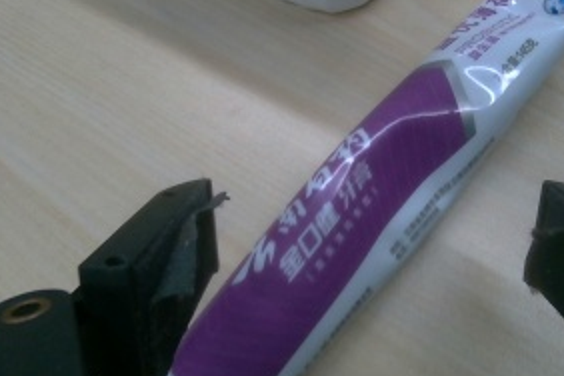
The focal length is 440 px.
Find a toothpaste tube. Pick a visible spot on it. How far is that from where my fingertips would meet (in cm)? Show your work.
Where the fingertips would meet: at (367, 207), depth ≈ 11.2 cm
Toothpaste tube: at (381, 195), depth ≈ 11.9 cm
Ahead = object depth - fingertip depth = 11.9 - 11.2 = 0.7 cm
Right of the fingertips ≈ 0.4 cm
Down from the fingertips ≈ -0.3 cm
Straight-line distance = sqrt(ahead^2 + right^2 + down^2) = sqrt(0.7^2 + 0.4^2 + (-0.3)^2) = 0.9 cm
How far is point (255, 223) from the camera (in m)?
0.146
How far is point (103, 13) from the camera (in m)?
0.185
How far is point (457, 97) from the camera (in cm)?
12.6
